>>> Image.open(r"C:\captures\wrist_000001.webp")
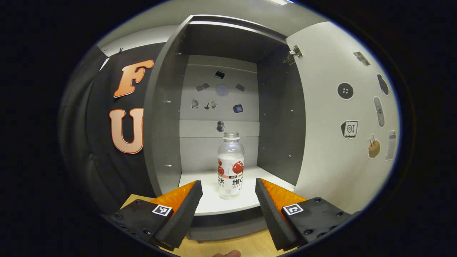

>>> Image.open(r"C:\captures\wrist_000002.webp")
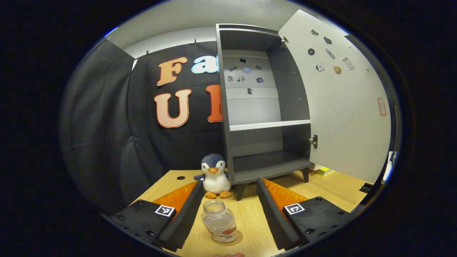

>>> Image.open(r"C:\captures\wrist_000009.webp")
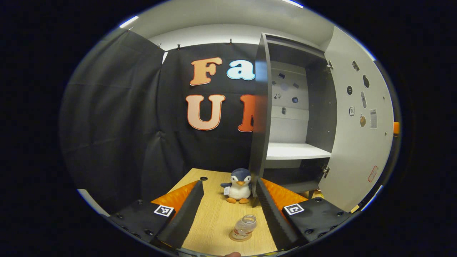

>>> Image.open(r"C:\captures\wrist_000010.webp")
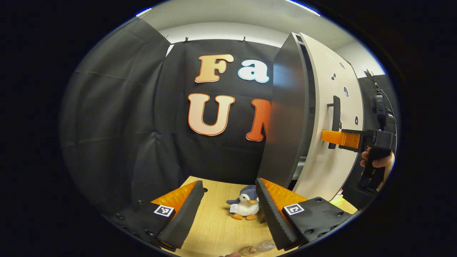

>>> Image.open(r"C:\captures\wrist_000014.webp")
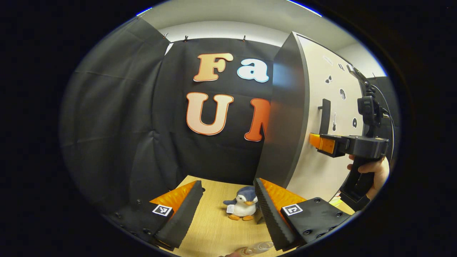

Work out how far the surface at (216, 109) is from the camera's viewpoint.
about 0.721 m

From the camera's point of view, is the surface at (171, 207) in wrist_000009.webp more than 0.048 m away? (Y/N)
Y

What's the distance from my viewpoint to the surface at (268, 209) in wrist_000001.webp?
about 0.077 m

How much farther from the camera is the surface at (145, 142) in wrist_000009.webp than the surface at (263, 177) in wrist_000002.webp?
0.373 m

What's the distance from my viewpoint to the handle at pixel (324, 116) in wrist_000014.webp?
about 0.214 m

